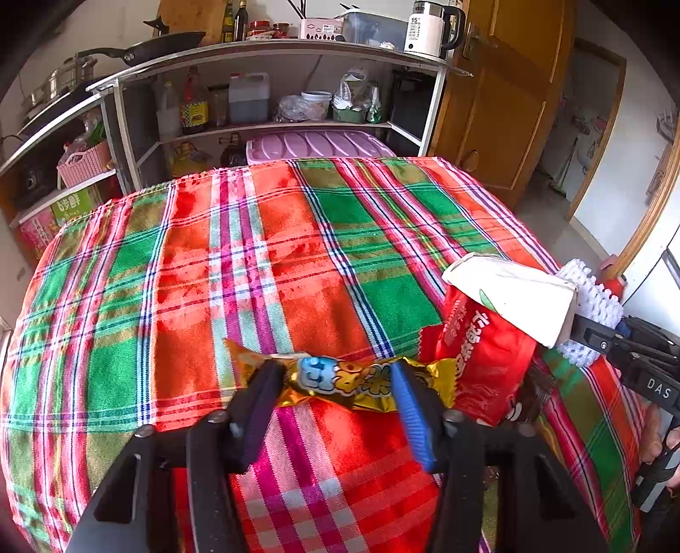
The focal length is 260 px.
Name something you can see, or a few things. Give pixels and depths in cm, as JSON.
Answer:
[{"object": "gold candy wrapper", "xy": [340, 380], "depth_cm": 10.3}, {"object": "plaid tablecloth", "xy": [255, 263], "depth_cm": 16.8}, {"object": "metal shelf", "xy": [272, 123], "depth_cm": 83.3}, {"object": "red snack packet", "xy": [485, 362], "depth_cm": 13.5}, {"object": "pink-lidded bin", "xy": [318, 146], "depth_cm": 84.3}, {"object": "dark brown wrapper", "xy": [531, 395], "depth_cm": 11.9}]

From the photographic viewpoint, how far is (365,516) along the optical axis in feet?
0.272

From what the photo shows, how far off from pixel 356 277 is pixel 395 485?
12.5cm

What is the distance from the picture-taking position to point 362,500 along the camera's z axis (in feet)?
0.289

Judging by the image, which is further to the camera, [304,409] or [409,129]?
[409,129]

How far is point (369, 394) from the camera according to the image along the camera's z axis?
0.106m

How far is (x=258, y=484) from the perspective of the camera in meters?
0.087

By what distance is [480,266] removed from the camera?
0.493 ft

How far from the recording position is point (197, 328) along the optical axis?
0.134m

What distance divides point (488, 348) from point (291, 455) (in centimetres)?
12.5

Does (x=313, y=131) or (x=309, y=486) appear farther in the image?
(x=313, y=131)

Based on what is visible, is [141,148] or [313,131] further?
[313,131]

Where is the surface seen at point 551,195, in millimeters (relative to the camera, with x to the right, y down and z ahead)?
(2450, -1162, 2066)

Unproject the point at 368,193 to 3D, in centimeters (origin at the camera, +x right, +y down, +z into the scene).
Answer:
(3.1, -10.4, 24.7)

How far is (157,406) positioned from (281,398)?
68 millimetres

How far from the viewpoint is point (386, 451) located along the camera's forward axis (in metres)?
0.103

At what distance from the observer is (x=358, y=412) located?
4.51 inches

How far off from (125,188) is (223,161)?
471 millimetres
